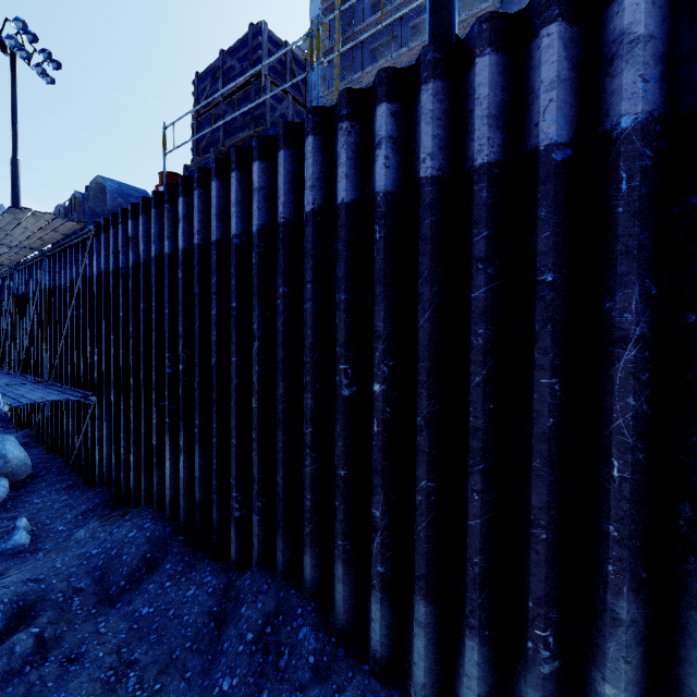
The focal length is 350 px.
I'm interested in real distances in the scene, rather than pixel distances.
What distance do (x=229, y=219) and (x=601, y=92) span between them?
4.63 m

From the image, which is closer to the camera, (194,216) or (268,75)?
(194,216)

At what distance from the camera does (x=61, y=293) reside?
10148 millimetres

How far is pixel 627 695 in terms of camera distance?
2.46 m

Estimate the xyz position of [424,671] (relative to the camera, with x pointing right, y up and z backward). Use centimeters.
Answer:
(73, -312, -337)

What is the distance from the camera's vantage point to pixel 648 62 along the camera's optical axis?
2.34 meters

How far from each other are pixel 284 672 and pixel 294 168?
579 cm

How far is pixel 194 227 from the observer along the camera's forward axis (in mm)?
5688

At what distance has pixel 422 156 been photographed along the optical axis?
129 inches

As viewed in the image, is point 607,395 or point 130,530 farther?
point 130,530

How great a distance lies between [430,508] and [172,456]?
502 cm

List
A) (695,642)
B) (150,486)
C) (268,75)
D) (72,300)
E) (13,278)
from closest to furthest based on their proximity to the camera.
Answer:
(695,642) → (268,75) → (150,486) → (72,300) → (13,278)

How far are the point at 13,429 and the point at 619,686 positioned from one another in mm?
18664

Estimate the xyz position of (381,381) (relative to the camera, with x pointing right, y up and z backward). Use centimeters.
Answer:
(34, -34, -360)

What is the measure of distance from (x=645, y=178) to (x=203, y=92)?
8.10 metres

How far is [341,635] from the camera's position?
397 centimetres

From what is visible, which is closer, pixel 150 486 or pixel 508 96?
pixel 508 96

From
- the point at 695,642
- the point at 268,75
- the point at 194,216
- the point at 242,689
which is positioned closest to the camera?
the point at 695,642

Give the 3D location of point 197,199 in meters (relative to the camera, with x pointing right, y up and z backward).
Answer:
(-2.43, 2.40, -5.62)

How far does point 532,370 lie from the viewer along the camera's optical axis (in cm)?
278

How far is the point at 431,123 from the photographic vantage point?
3230mm

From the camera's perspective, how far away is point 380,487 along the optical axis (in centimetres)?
363

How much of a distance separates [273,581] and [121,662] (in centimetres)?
195
